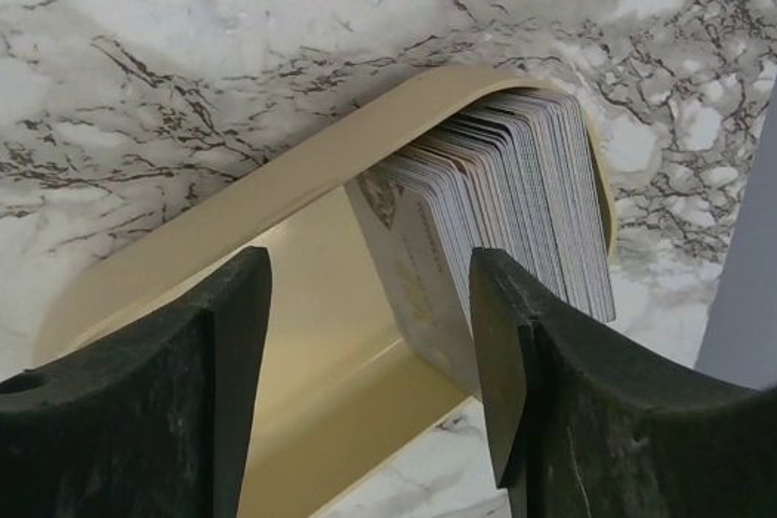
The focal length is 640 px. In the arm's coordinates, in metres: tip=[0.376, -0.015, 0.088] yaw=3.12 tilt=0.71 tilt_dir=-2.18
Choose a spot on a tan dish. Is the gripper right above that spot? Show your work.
Tan dish: at (355, 395)
Where the gripper would land: (282, 174)
Error right in the picture ≈ 0.021 m
Error up in the picture ≈ -0.089 m
Picture right, in the arm's axes = (cos(yaw), sin(yaw)) = (cos(3.12), sin(3.12)) = (-1.000, 0.022)
Picture up, in the arm's axes = (-sin(yaw), cos(yaw)) = (-0.022, -1.000)
Move = error right × picture right + error up × picture up = 0.021 × (-1.000, 0.022) + (-0.089) × (-0.022, -1.000) = (-0.019, 0.089) m
Goal = tip + move = (0.376, -0.015) + (-0.019, 0.089) = (0.357, 0.074) m
Distance to move = √((-0.019)² + 0.089²) = 0.091 m
Lined up (within 0.02 m)? 0.091 ≥ 0.02, so no
